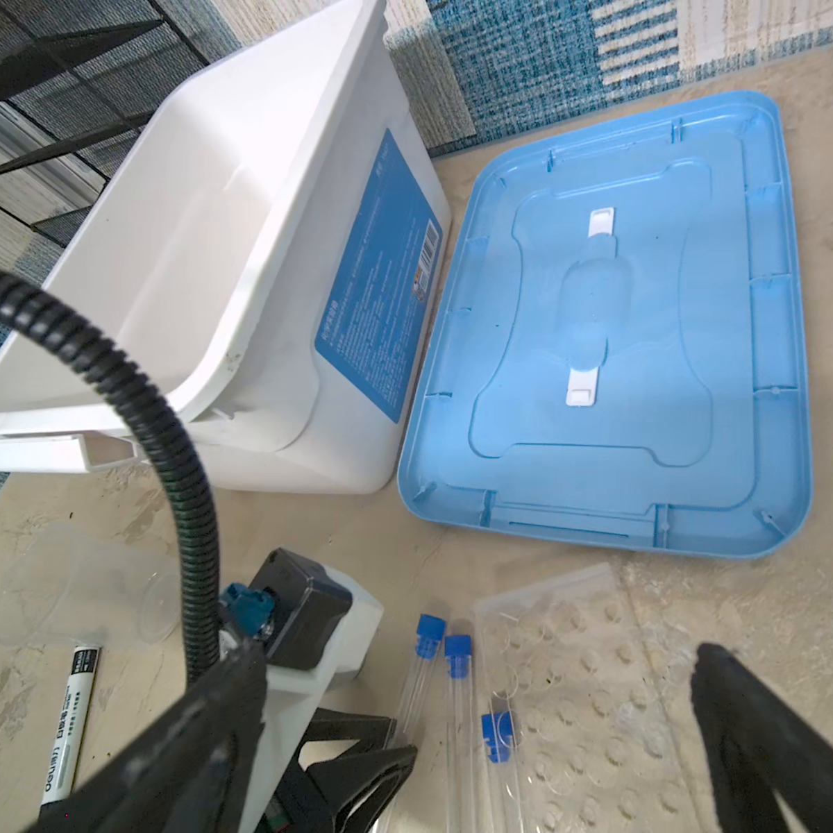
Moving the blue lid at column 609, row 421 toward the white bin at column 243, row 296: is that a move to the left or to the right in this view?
left
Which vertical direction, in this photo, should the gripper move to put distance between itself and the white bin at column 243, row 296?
down
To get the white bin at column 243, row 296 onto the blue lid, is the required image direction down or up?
down
